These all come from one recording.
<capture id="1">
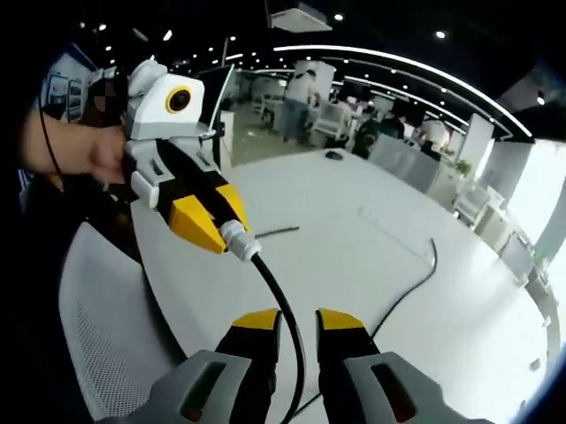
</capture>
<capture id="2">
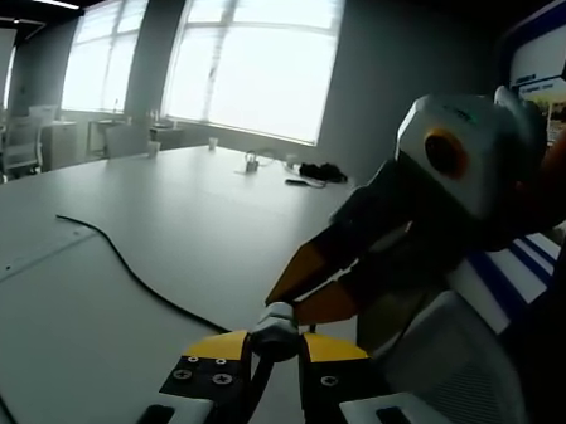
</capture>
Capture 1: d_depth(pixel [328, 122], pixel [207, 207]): 2470 millimetres.
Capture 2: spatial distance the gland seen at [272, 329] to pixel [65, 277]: 443 millimetres.
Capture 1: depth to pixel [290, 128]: 3317 millimetres.
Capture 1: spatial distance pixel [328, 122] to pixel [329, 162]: 2155 millimetres.
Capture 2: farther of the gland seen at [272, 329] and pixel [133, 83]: Pixel [133, 83].
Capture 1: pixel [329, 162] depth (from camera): 894 millimetres.
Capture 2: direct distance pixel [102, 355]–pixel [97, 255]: 248 millimetres.
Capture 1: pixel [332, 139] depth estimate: 2821 millimetres.
